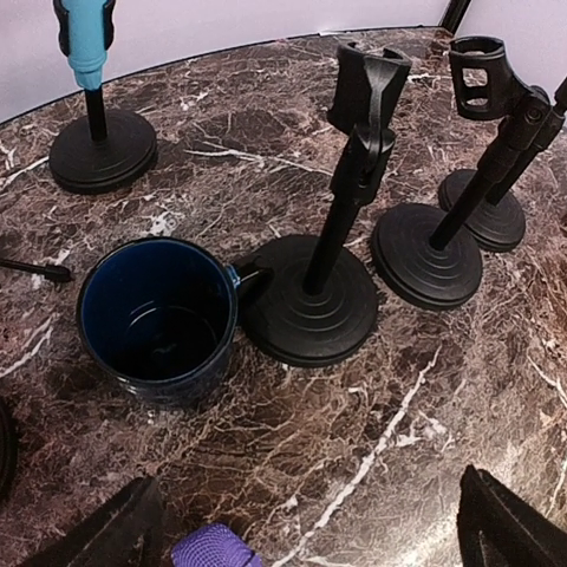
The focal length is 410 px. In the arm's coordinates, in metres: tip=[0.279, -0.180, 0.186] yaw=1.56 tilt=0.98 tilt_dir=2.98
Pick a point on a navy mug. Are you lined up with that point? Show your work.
Navy mug: at (158, 300)
Where the gripper would land if lowered vertically: (253, 502)
Gap right in the picture: about -0.072 m
Gap up in the picture: about 0.126 m
Picture right, in the arm's axes = (cos(yaw), sin(yaw)) = (cos(1.56), sin(1.56)) = (0.011, 1.000)
Picture up, in the arm's axes = (-sin(yaw), cos(yaw)) = (-1.000, 0.011)
Move = gap right * picture right + gap up * picture up = -0.072 * (0.011, 1.000) + 0.126 * (-1.000, 0.011) = (-0.127, -0.071) m
Goal = tip + move = (0.279, -0.180) + (-0.127, -0.071) = (0.152, -0.251) m
Length of the move = sqrt((-0.127)^2 + (-0.071)^2) = 0.145 m
Lined up (within 0.02 m)? 0.145 >= 0.02, so no
